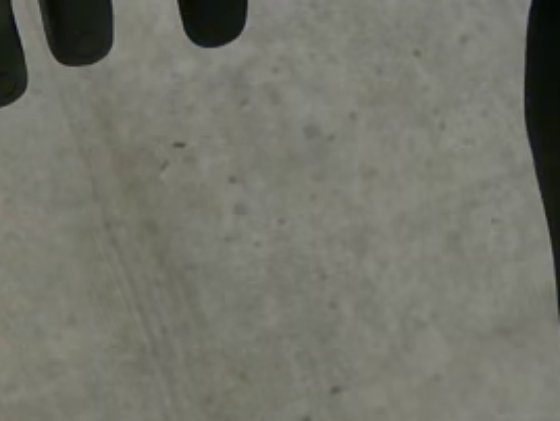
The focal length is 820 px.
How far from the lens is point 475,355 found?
80.0cm

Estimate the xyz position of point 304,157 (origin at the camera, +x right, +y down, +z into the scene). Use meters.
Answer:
(0.022, -0.048, 0.782)

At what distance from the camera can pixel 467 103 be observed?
85.5 centimetres

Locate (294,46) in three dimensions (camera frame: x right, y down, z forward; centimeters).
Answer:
(1.2, -15.2, 80.3)

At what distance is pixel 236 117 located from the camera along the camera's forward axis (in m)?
0.767

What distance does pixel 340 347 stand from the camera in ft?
2.477

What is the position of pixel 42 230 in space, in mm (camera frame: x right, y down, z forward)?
(-202, 17, 687)

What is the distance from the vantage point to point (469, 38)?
0.871m

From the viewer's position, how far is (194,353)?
70.8 centimetres

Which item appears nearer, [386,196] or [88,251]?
[88,251]

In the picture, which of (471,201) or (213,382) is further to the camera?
(471,201)

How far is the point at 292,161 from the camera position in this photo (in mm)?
777

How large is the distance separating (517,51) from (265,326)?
1.314 ft

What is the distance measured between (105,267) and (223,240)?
0.110 metres

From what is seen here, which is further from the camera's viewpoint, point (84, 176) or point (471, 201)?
point (471, 201)

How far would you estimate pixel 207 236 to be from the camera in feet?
2.408

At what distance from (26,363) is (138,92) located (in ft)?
0.848

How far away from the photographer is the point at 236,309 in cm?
72.9

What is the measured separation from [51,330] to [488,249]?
0.433 m

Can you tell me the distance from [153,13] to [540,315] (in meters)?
0.477

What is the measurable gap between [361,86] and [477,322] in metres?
0.256
